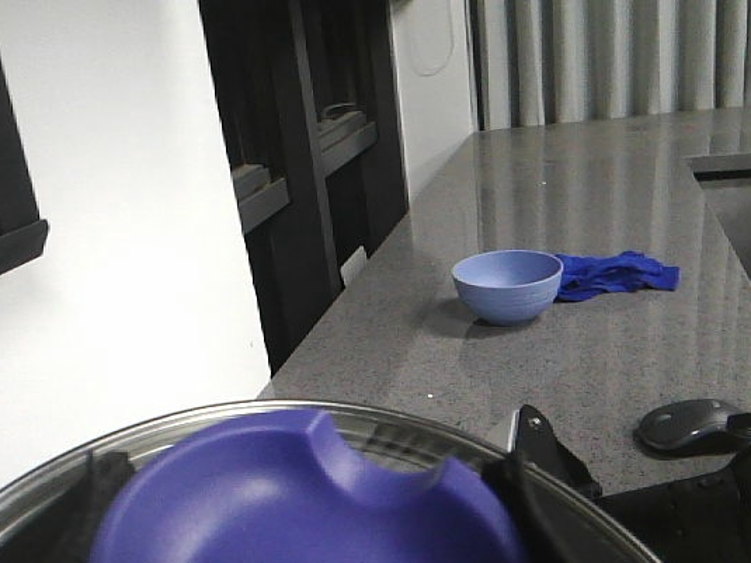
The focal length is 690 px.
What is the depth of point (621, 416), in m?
0.721
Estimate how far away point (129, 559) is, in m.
0.084
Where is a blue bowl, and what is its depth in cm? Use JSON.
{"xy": [527, 277], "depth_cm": 98.9}
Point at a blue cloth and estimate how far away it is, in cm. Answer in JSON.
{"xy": [626, 273], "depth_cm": 100.8}
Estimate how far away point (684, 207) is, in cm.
134.4
